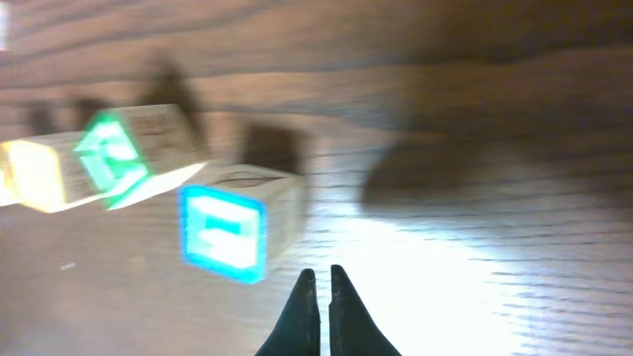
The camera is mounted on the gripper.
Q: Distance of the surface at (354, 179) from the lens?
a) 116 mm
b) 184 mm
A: a)
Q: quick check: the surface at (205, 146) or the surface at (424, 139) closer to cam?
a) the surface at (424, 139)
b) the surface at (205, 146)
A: a)
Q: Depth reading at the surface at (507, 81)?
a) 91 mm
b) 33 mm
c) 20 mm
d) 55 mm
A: a)
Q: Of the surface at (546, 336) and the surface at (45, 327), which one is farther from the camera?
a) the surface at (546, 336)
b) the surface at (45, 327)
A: b)
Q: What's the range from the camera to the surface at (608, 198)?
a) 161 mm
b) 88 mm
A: b)
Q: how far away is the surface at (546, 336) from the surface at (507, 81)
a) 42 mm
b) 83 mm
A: b)
